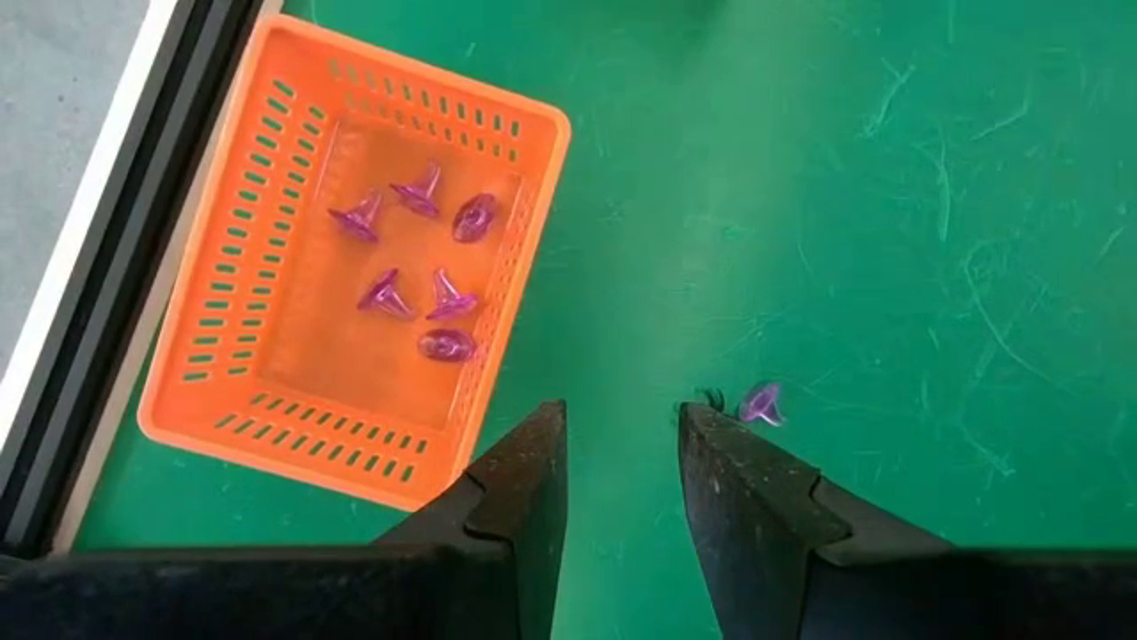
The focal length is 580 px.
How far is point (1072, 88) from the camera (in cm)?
28.0
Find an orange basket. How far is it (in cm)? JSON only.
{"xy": [240, 384], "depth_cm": 23.6}
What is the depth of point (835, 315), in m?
0.274
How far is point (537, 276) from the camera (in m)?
0.262
